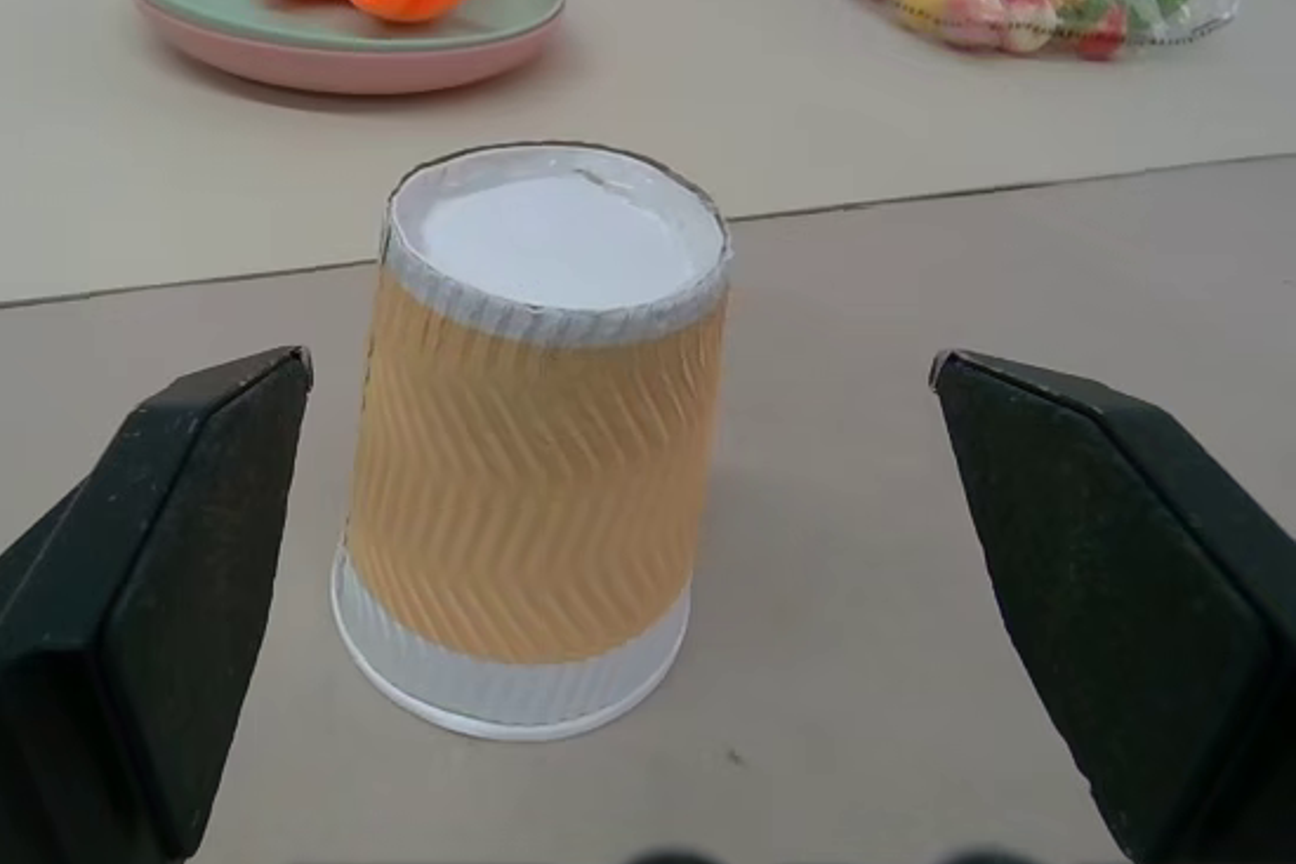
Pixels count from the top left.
Query: how wide the lone cup @ (540,441) is?
Result: 0.063 meters
Query: the depth at the lone cup @ (540,441)?
Result: 0.142 meters
Query: Guess the length of the lone cup @ (540,441).
Result: 0.104 meters
